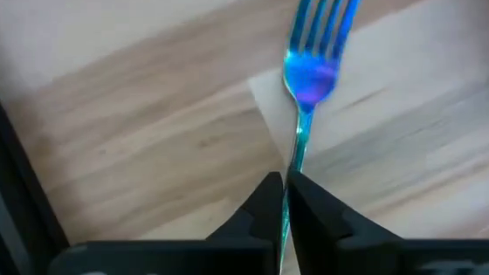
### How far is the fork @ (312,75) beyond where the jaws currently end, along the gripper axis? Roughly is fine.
3 centimeters

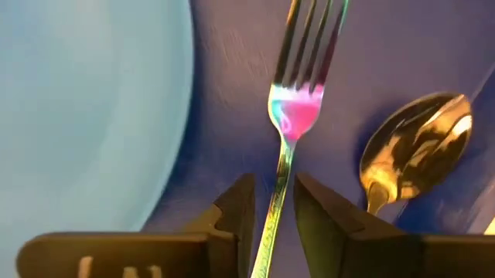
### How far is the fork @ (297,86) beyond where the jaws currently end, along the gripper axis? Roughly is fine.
3 centimeters

